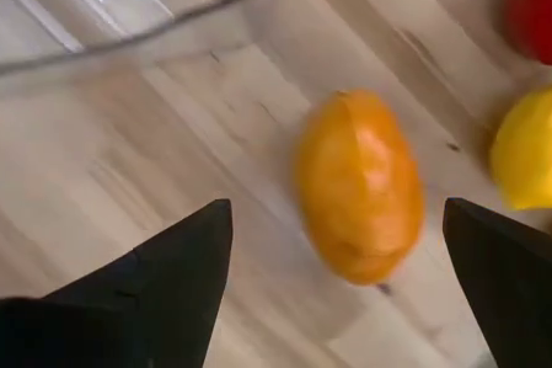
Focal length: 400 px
Is the orange oval toy fruit @ (360, 185) found on the right side of the jaws from the camera's view? Return a boolean.
true

i need the depth for the orange oval toy fruit @ (360, 185)
approx. 6.5 in

